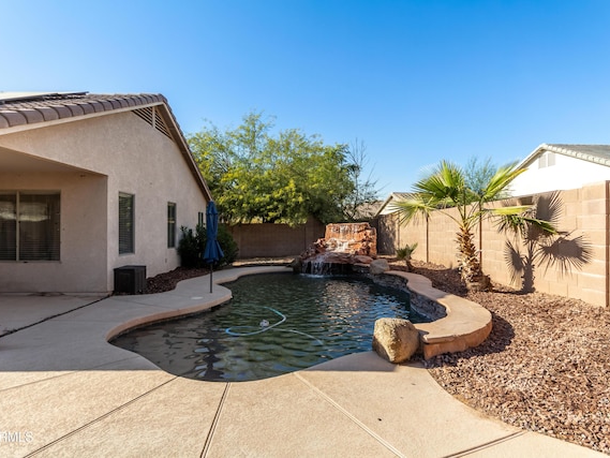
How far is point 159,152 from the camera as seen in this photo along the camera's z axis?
1137 cm

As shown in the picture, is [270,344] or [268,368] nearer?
[268,368]

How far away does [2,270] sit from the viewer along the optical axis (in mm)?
8314

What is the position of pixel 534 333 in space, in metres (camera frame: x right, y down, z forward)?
(3.47, 1.57, 5.20)

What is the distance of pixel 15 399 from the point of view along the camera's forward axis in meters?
3.22

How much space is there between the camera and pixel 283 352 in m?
5.18

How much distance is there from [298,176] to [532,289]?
1471 cm

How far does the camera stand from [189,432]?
2.73 metres

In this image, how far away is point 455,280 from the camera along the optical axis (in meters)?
10.1

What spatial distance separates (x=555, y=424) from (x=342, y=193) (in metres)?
19.3

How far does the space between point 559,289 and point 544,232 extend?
1.23m

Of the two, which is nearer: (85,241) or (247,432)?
(247,432)

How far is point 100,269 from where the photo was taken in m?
8.23

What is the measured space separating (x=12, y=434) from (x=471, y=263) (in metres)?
8.72

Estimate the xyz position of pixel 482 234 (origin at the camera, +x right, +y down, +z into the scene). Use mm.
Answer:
(5219, 159, 10062)

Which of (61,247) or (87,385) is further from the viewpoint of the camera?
(61,247)

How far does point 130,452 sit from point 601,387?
172 inches

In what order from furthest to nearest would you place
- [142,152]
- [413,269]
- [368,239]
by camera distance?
[368,239]
[413,269]
[142,152]

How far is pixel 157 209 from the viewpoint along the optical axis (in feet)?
36.8

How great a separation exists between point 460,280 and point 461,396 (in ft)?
23.2

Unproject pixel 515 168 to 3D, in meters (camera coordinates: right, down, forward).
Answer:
(4.85, -1.39, 7.94)

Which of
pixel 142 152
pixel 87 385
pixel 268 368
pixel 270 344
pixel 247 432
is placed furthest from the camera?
pixel 142 152

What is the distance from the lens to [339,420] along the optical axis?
2959 millimetres
